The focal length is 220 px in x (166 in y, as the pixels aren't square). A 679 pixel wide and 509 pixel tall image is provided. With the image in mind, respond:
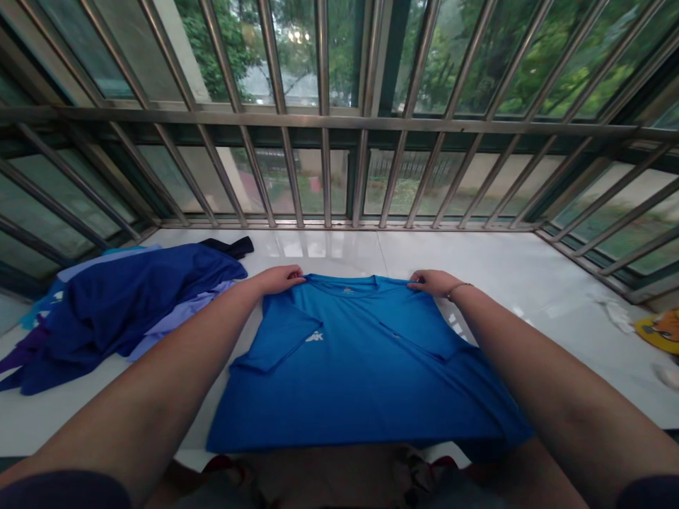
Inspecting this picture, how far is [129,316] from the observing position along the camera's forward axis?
1.378ft

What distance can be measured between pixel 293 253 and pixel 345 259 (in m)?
0.235

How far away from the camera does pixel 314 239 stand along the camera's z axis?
887 millimetres

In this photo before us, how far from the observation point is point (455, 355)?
0.439 meters

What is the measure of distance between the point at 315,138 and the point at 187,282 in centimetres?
57.7

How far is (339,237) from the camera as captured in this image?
2.962ft

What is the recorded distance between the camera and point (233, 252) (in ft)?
2.227

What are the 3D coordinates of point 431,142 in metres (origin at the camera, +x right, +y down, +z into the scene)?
(0.255, -0.410, 0.580)

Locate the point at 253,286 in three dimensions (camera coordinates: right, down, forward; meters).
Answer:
(-0.167, 0.083, 0.439)

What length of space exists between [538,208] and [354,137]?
0.755m

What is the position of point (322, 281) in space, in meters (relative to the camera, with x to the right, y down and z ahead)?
(-0.044, 0.093, 0.590)

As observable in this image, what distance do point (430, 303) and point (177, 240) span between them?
2.718ft

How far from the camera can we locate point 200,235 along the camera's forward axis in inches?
30.84

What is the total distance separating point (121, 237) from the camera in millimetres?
724

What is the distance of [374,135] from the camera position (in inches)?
21.59

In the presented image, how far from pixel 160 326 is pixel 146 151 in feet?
4.795

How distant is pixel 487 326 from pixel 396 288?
250 millimetres

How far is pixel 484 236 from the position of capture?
2.704 feet
